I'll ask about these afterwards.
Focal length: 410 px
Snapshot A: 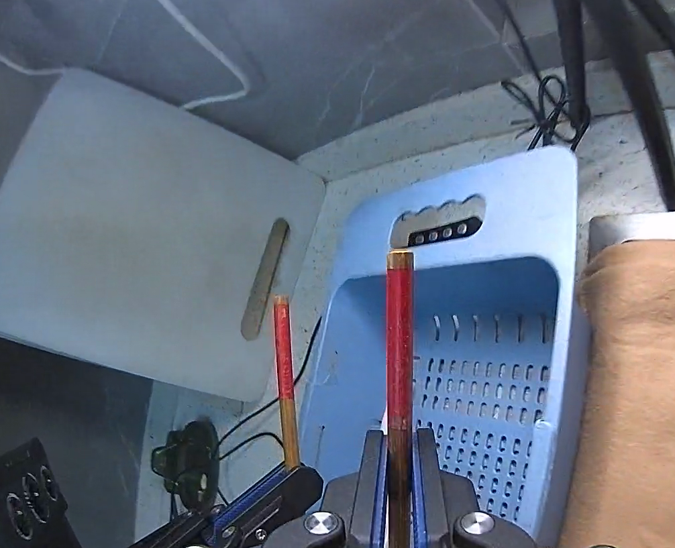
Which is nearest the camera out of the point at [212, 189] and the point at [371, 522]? point at [371, 522]
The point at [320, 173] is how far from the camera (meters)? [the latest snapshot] 0.503
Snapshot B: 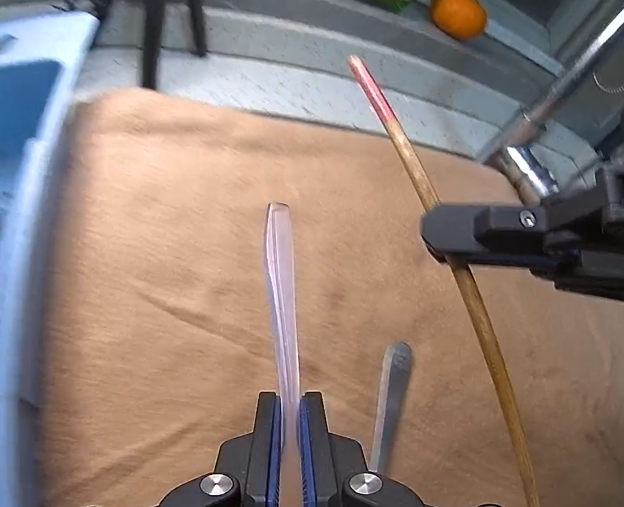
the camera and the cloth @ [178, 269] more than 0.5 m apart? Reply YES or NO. NO
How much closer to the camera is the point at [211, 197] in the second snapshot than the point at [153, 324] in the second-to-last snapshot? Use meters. 0.163
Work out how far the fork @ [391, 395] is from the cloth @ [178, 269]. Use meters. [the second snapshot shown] 0.130
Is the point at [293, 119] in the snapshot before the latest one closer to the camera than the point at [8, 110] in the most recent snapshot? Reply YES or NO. NO
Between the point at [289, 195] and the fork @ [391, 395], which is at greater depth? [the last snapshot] point at [289, 195]
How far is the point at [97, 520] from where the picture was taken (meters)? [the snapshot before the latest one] 0.532
